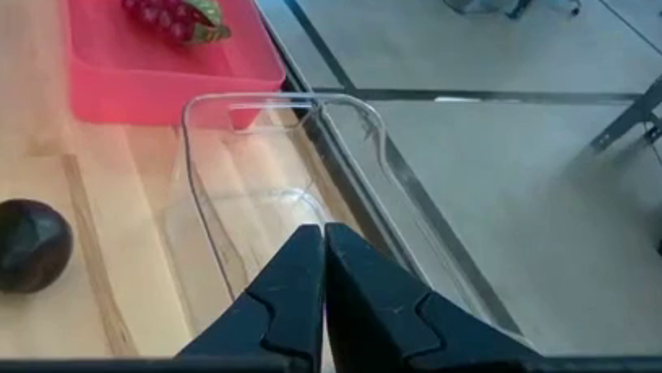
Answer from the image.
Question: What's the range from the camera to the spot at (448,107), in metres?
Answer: 2.47 meters.

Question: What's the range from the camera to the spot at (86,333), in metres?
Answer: 0.32 meters.

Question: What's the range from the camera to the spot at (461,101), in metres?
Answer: 2.57 meters.

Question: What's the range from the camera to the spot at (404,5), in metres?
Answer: 3.03 meters.

